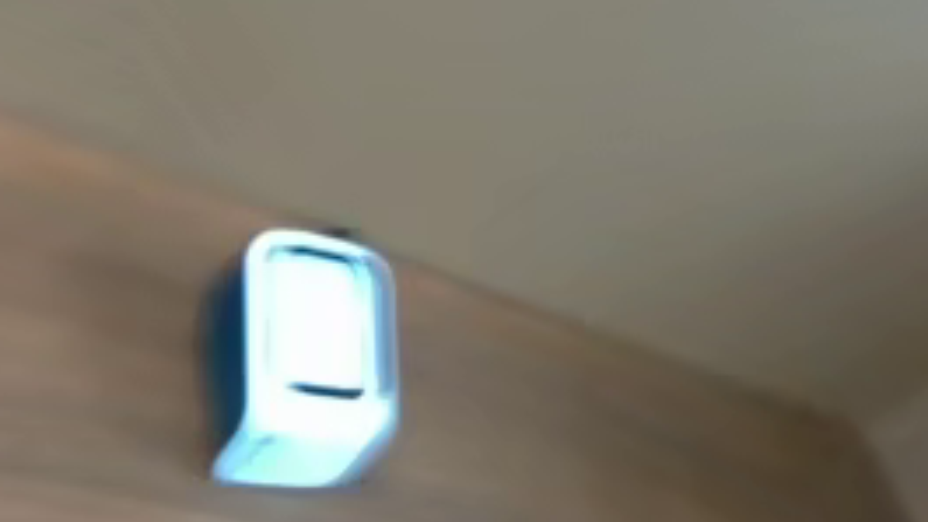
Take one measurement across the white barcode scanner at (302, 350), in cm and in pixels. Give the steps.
Real span ~ 13.7 cm
Edges: (302, 232), (302, 485)
Span in pixels = 485 - 232 = 253 px
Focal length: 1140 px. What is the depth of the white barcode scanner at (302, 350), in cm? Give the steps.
Depth = focal length * real span / span in pixels = 1140 * 13.7 / 253 = 61.7 cm
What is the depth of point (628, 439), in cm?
86.3
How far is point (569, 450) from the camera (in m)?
0.81
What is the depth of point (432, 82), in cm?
71.4
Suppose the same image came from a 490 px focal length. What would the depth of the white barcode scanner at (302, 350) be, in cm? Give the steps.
Depth = focal length * real span / span in pixels = 490 * 13.7 / 253 = 26.5 cm
